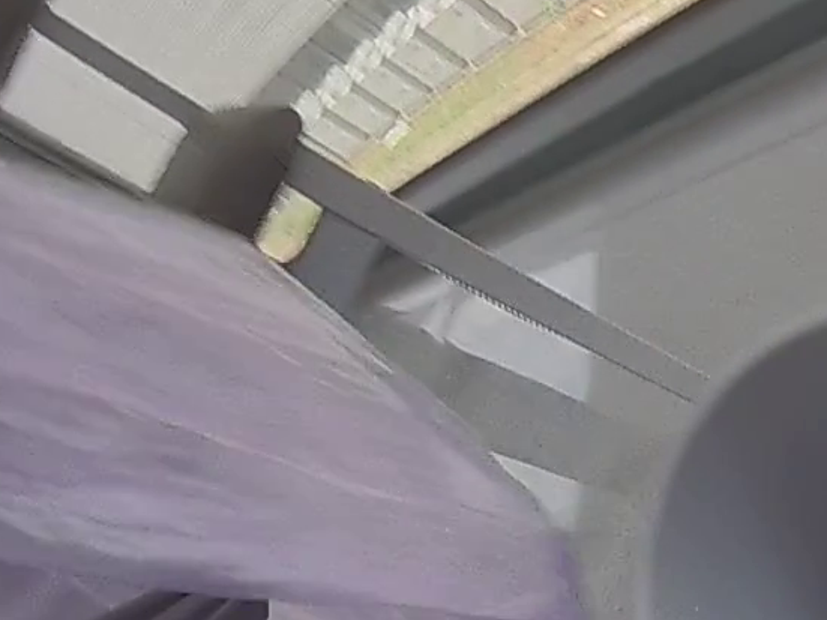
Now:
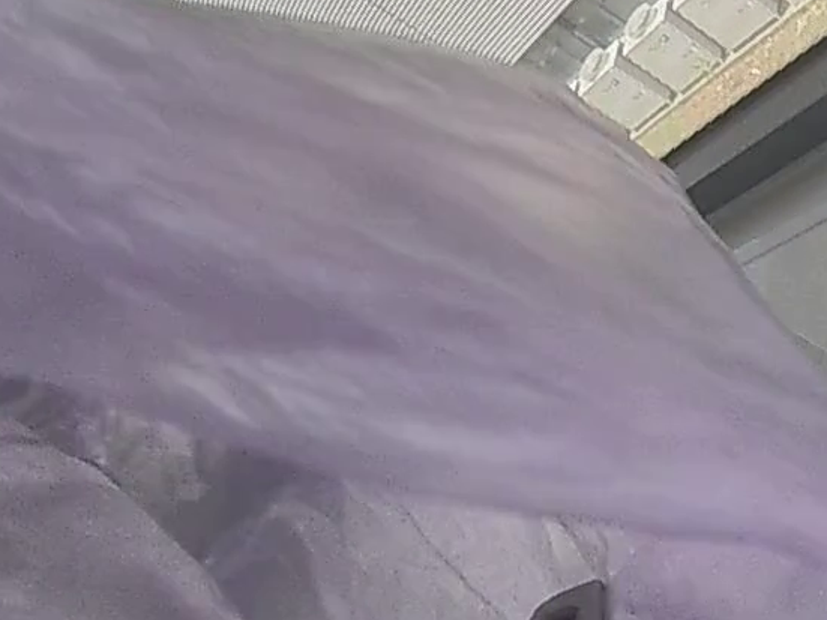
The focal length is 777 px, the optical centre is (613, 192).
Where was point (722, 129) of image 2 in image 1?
[557, 100]
